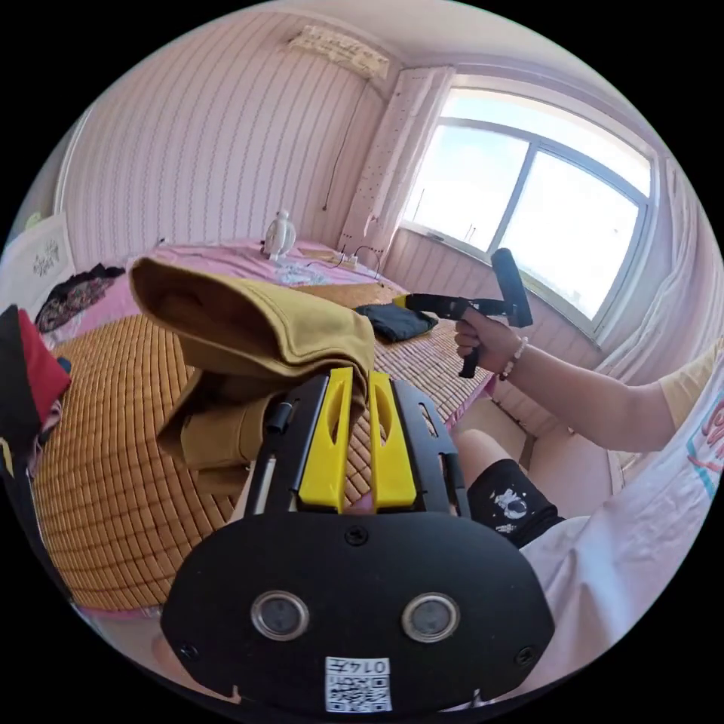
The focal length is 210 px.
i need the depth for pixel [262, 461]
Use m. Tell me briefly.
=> The z-distance from the camera to pixel [262, 461] is 0.068 metres.
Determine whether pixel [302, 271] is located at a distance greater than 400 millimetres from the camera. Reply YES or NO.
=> YES
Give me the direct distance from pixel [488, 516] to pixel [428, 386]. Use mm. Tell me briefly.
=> Going straight from pixel [488, 516] to pixel [428, 386] covers 408 millimetres.
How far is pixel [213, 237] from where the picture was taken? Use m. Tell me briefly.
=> Measured from the camera, pixel [213, 237] is 1.290 metres away.
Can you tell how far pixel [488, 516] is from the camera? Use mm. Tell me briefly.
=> Measured from the camera, pixel [488, 516] is 263 millimetres away.
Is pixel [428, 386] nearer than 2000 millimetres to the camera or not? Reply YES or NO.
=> YES
